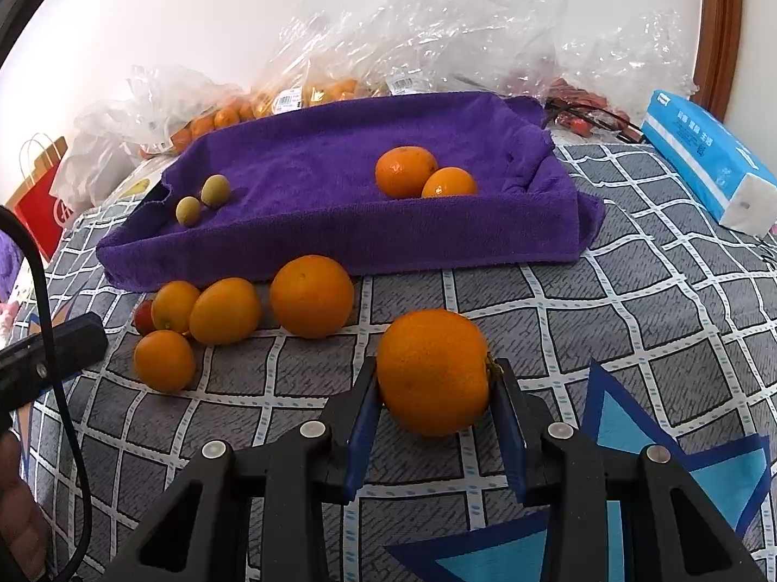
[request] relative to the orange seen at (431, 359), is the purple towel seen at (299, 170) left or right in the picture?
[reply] Left
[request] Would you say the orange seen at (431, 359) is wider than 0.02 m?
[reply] Yes
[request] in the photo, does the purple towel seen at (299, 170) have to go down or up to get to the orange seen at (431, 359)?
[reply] Down
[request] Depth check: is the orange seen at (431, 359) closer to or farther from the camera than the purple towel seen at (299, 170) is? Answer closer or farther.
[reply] Closer
